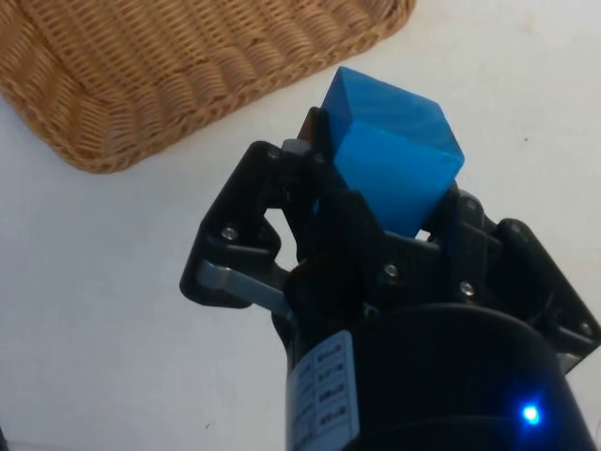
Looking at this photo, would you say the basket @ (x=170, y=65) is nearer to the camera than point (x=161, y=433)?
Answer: Yes
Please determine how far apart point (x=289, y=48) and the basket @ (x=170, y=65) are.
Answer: Around 9.7 centimeters
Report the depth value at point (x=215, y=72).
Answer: Around 44.8 centimeters
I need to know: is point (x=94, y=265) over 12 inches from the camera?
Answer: Yes
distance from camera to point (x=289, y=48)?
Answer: Around 43.6 centimeters
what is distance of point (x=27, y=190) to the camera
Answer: Around 50.7 centimeters
